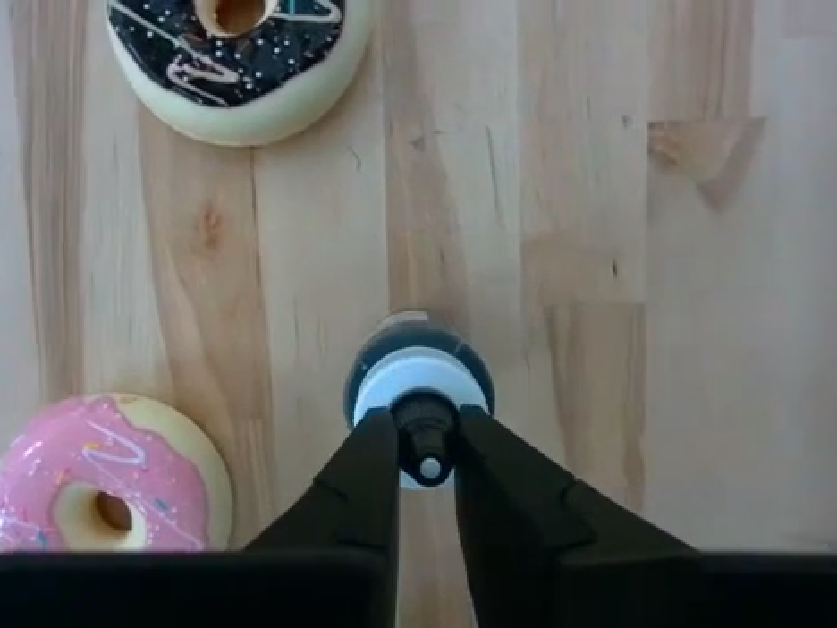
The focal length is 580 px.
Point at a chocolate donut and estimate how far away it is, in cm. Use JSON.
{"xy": [238, 54], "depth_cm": 16.9}
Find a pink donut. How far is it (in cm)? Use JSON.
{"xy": [102, 498], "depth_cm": 19.9}
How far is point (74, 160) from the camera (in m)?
0.20
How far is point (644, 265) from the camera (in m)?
0.20
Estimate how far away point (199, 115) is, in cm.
17.4
